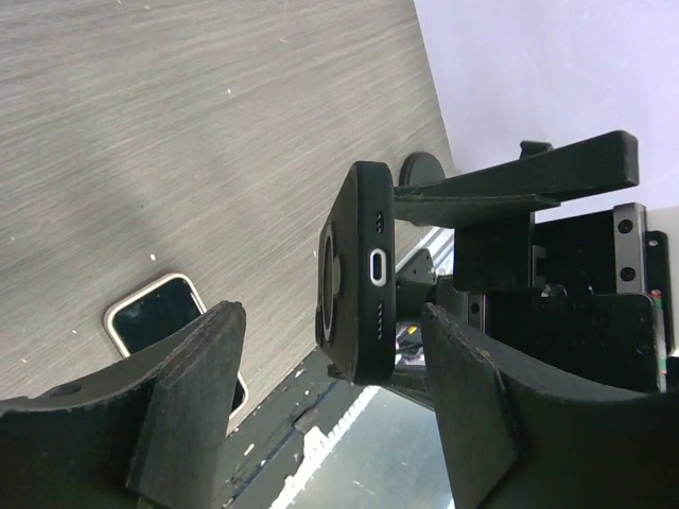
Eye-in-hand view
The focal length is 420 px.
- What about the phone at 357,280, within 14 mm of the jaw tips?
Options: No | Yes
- No
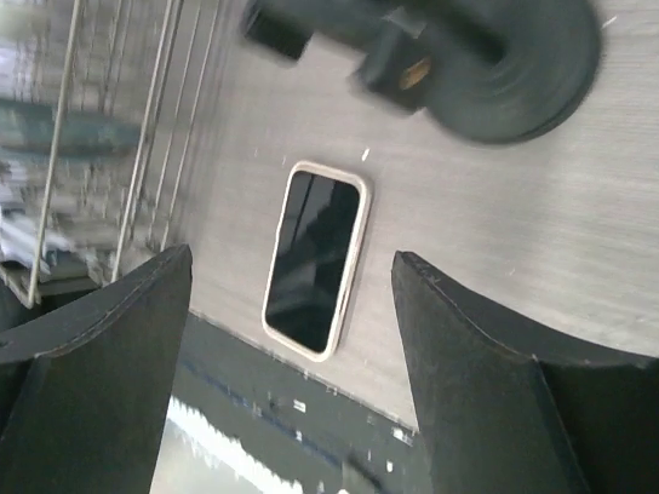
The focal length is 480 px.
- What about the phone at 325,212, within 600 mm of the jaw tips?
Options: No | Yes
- Yes
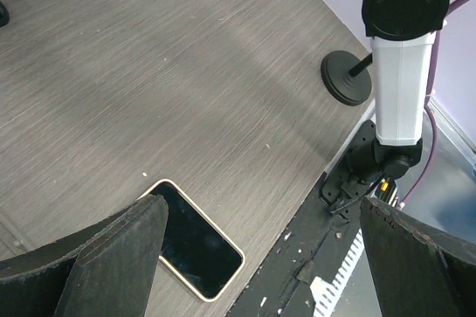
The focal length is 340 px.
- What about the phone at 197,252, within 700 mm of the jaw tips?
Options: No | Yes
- Yes
